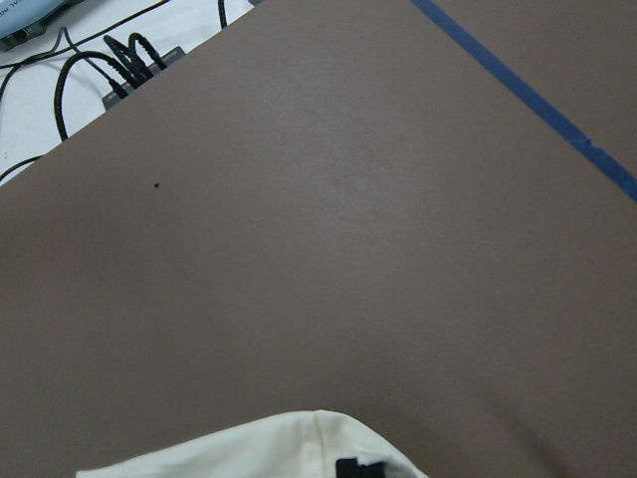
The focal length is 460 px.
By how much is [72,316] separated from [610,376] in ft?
0.977

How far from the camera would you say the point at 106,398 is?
0.261 metres

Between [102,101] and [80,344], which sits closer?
[80,344]

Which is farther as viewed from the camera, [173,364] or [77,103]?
[77,103]

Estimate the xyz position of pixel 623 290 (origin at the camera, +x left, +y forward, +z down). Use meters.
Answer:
(-0.151, 0.228, 0.026)

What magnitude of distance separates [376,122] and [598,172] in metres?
0.127

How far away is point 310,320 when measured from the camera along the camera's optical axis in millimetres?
254

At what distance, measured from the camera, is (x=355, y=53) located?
0.306m

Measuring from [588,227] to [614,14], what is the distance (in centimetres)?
14.2

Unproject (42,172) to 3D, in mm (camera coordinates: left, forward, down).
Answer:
(195, 323, -46)

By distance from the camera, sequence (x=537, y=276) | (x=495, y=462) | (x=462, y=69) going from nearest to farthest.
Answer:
(x=495, y=462), (x=537, y=276), (x=462, y=69)

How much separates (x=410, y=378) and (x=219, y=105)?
0.214m

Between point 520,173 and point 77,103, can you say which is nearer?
point 520,173

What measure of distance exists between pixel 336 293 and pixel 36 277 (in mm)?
197

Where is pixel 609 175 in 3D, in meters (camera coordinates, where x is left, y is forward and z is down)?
(-0.157, 0.248, -0.033)

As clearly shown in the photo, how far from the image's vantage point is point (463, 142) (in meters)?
0.271

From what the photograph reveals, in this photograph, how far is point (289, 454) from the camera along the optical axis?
0.764 feet

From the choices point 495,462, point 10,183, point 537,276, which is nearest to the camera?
point 495,462

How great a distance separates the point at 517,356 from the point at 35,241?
303 millimetres

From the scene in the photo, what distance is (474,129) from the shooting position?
10.72 inches

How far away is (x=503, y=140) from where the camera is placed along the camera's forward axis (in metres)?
0.266

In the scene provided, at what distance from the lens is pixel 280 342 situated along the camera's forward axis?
0.253 m

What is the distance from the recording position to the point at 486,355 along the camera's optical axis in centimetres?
23.1
